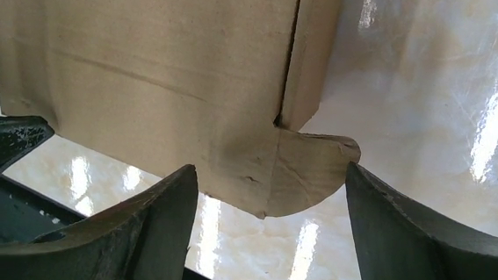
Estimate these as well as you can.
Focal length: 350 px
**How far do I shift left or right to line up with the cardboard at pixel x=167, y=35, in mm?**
Left by 44 mm.

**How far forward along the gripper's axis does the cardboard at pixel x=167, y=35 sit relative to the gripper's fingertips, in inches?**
1.7 in.

